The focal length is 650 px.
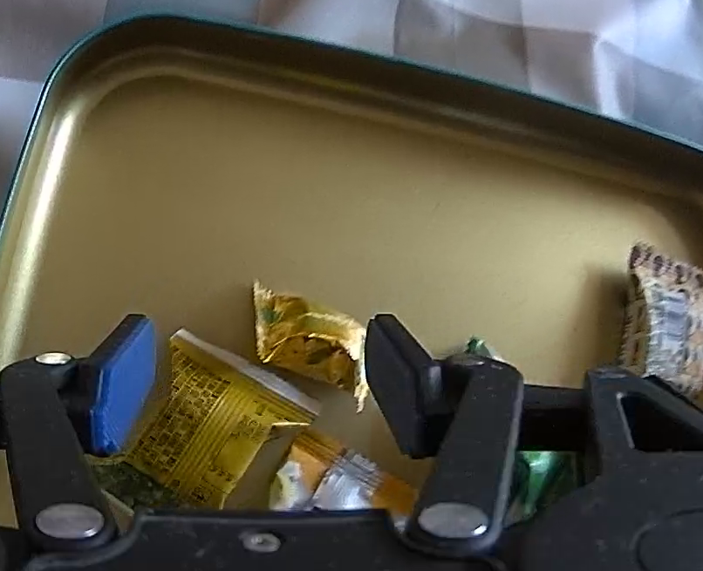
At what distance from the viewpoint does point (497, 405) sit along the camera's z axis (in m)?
0.091

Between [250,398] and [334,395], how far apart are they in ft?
0.122

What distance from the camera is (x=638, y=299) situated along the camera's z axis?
242 millimetres

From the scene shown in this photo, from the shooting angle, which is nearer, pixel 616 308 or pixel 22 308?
pixel 22 308

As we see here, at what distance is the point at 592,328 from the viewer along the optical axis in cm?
25.0

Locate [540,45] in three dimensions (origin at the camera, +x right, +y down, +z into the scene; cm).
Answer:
(8.7, -10.3, 26.8)

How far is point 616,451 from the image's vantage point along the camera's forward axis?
78 millimetres

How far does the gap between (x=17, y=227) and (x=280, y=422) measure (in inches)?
4.07

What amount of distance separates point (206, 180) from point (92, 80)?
0.179 feet

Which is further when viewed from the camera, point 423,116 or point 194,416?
point 423,116

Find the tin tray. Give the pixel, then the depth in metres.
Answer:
[433,168], 0.241 metres

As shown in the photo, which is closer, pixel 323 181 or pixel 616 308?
pixel 323 181

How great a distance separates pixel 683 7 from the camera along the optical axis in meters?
0.299

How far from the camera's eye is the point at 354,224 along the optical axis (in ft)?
0.761

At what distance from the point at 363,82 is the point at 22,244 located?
131mm

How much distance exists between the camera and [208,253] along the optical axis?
0.219 metres

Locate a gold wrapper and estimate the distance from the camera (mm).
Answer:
[303,338], 202 mm

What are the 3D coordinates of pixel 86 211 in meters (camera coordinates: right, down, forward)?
(-0.091, -0.024, 0.209)

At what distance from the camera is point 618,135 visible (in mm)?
235
